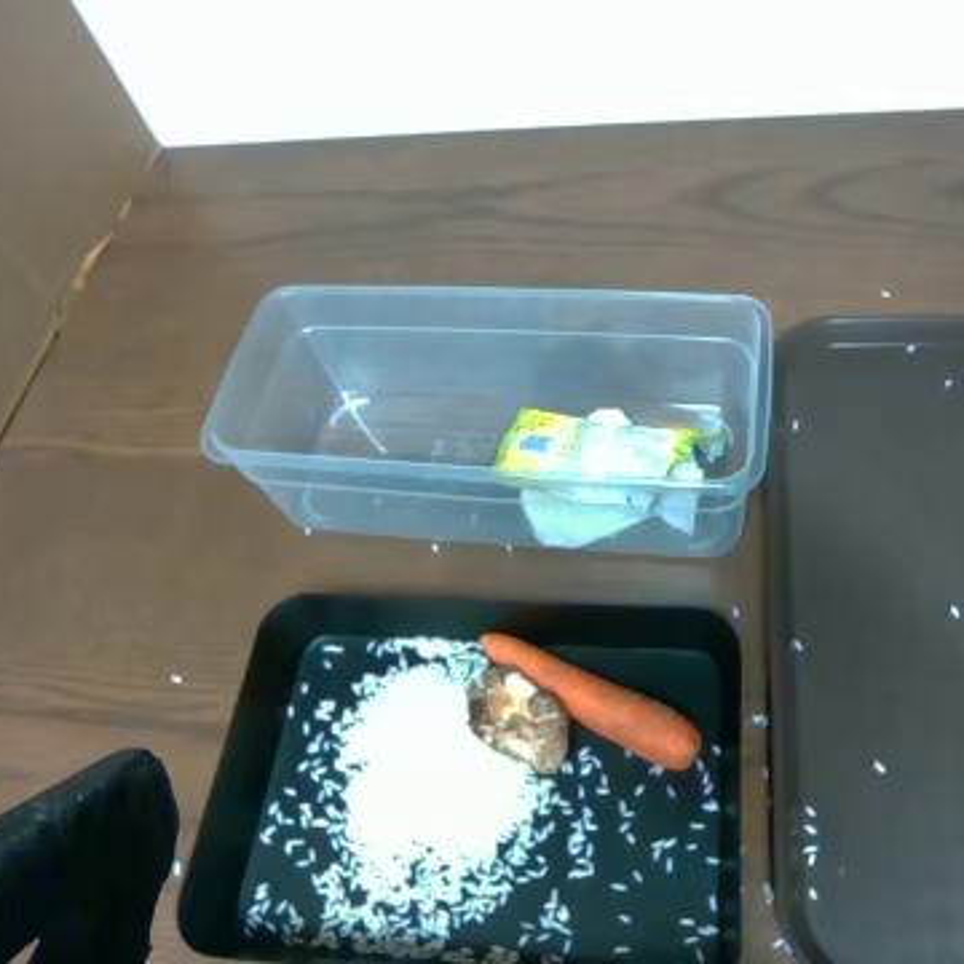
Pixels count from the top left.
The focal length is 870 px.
Operator: Does reaching the carrot at <609, 708> mean moving the hand left or right?
Robot: right
Operator: How far in front of the tool tip does the carrot at <609, 708> sit along the gripper's pointing direction, ignoring sideways offset, in m?
Robot: 0.288
